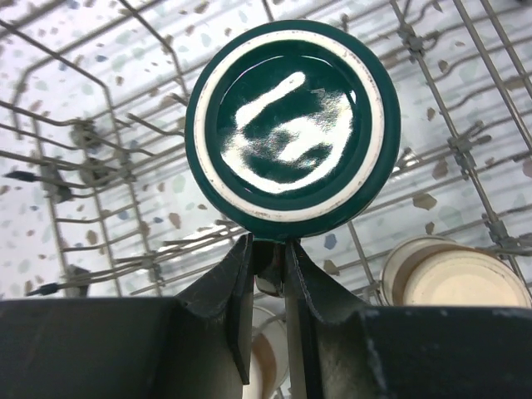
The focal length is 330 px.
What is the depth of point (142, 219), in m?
0.376
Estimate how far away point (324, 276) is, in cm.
9.6
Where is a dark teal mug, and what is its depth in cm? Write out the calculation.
Location: (293, 125)
Opposite edges: (227, 215), (358, 40)
Size in pixels = √((358 - 227)² + (215 - 40)²) = 219 px
Physical size ≈ 7.9 cm
Distance from the camera = focal length · physical size / size in pixels = 330 · 7.9 / 219 = 11.9 cm
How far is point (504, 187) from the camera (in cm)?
29.4
